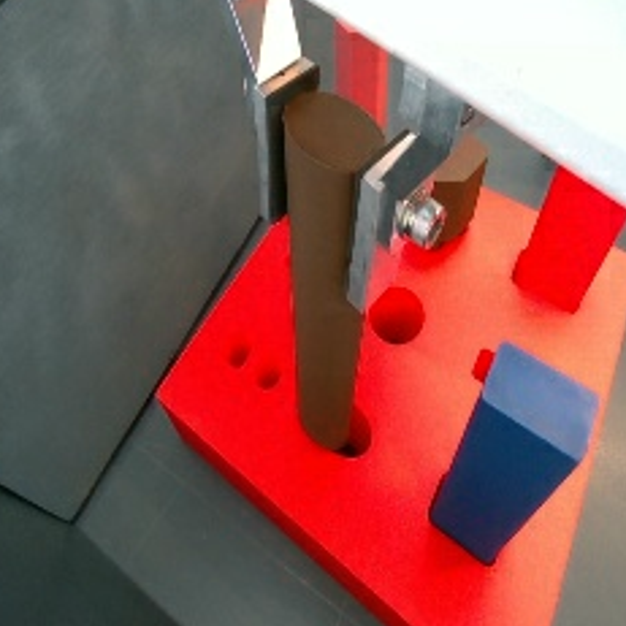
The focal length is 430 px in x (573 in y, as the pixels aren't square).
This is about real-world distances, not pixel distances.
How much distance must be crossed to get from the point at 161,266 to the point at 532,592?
287mm

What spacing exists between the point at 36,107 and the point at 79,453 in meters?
0.181

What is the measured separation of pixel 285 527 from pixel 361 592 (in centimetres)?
5.2

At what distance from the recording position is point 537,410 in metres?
0.136

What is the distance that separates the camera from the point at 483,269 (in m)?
0.290

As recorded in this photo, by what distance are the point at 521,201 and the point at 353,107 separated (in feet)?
0.999

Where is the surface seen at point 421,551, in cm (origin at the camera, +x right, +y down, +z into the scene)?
(5.5, 9.0, 21.4)

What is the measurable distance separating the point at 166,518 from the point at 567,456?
240mm

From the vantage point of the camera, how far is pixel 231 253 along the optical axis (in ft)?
1.213

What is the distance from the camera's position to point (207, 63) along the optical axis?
36.8 centimetres

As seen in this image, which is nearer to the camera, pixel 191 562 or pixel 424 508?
pixel 424 508

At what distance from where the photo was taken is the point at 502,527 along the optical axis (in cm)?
17.6

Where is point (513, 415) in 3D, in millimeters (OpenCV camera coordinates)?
(64, 25, 136)

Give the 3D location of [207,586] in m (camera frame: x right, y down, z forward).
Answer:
(-0.066, 0.128, 0.258)

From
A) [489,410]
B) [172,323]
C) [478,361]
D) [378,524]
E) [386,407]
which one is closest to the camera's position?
[489,410]

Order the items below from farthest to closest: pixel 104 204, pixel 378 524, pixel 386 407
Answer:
pixel 104 204 > pixel 386 407 > pixel 378 524

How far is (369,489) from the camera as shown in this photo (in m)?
0.229

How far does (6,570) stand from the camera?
0.196 metres

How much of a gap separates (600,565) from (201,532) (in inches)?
9.53

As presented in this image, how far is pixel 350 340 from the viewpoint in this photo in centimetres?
17.8

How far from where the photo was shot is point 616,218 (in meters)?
0.224

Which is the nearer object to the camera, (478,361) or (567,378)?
(567,378)

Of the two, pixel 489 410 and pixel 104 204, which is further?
pixel 104 204
